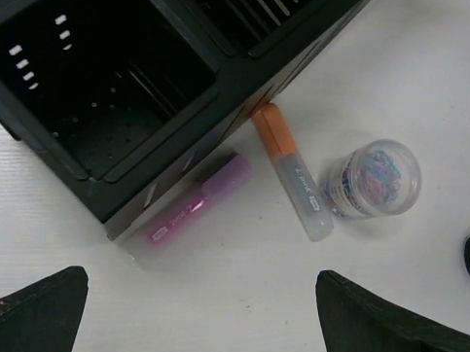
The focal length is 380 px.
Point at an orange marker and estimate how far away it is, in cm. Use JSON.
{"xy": [290, 168], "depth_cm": 31.0}
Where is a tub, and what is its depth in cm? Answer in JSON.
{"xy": [373, 178], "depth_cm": 29.3}
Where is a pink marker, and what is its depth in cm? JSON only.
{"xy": [198, 202], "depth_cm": 28.8}
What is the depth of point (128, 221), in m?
0.253
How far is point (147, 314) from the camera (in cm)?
28.6
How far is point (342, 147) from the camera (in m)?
0.336
